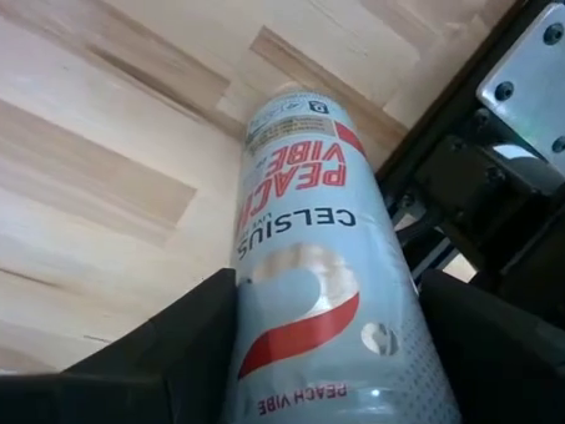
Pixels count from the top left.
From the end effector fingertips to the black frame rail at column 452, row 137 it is 5 in.
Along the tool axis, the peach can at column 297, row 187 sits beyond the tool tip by 1 in.
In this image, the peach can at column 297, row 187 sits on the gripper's left.
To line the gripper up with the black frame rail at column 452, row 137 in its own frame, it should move 2 in right and 1 in up.
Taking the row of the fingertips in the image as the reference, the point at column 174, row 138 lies above it.
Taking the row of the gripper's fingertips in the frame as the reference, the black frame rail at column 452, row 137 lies above it.
